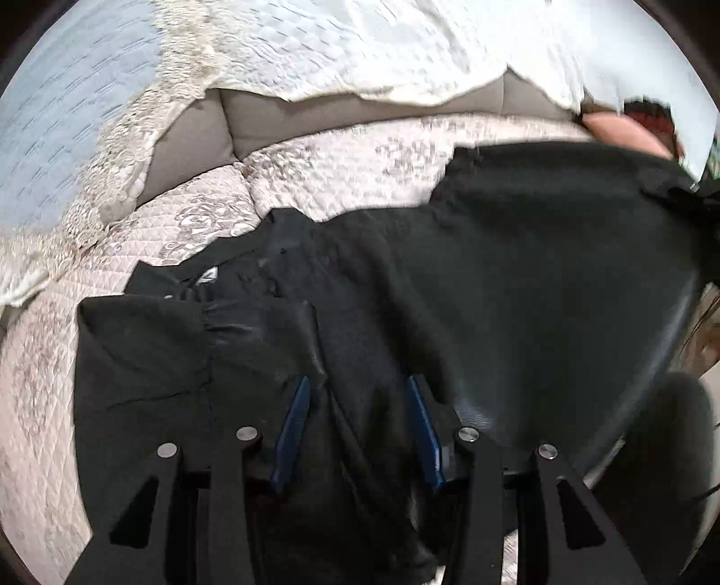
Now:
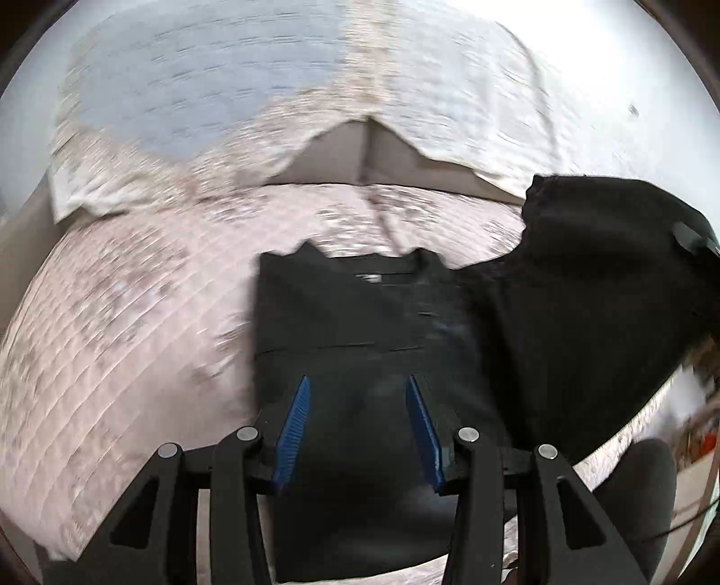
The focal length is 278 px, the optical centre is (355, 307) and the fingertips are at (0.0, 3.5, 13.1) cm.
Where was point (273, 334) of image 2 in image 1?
[85, 397]
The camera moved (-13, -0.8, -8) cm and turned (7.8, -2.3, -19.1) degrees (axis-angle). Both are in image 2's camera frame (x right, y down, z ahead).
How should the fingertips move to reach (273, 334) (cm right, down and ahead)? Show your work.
Same point in image 1: (85, 397)
Lens distortion: too large to triangulate
Estimated depth: about 19.3 cm
Right of the camera: about -5.9 cm
Down from the camera: about 1.9 cm
Offset = (right, down, depth) - fingertips = (-5.9, 1.9, 19.3) - (0.0, 3.5, 13.1) = (-5.9, -1.6, 6.2) cm
Would closing now pinch that exact spot? no
